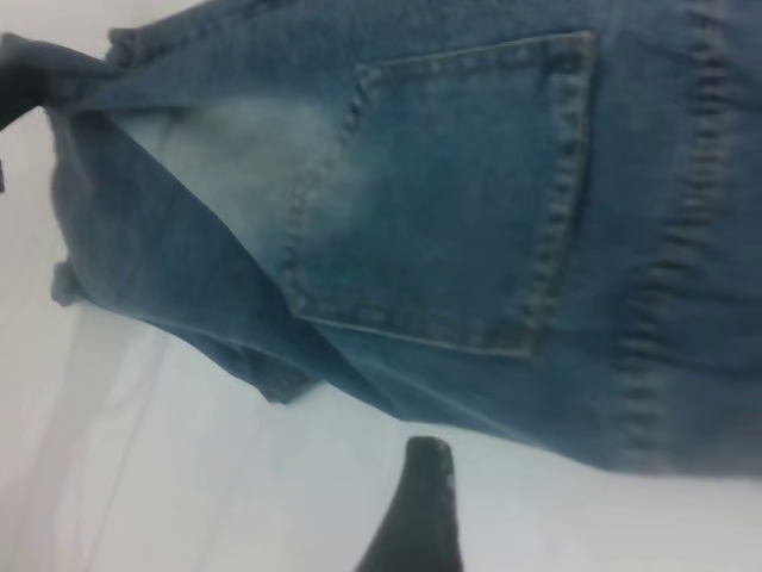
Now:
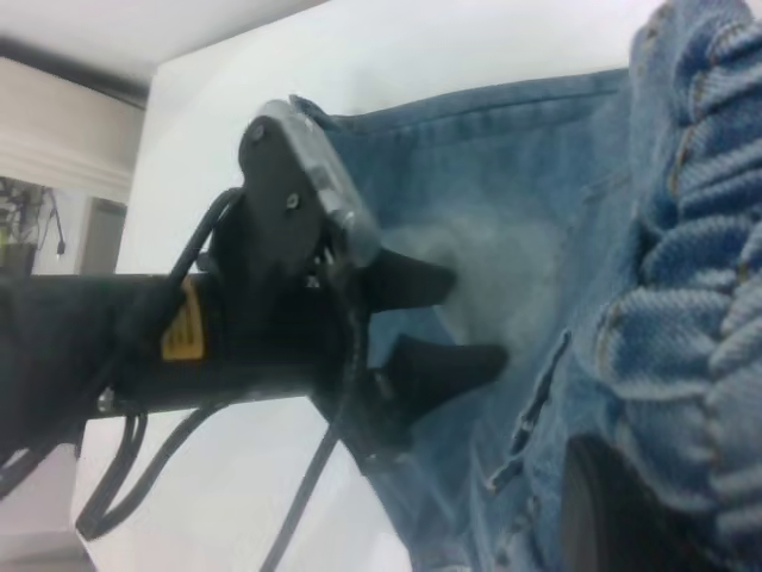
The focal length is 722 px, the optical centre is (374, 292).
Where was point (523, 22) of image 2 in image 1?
out of view
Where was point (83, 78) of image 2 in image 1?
out of view
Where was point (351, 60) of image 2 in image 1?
out of view
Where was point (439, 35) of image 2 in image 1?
out of view
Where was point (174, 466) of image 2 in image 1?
out of view
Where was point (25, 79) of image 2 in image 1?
out of view
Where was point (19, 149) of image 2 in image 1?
out of view
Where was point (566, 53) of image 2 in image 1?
out of view
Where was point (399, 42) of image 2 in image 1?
out of view
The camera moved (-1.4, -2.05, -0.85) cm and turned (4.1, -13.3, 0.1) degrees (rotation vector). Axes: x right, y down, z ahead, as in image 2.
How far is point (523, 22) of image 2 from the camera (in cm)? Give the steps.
In image 1: out of view, so can't triangulate
Estimated depth ≈ 40.6 cm
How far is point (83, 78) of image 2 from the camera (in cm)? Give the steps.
In image 1: out of view, so can't triangulate
Estimated depth ≈ 104.9 cm
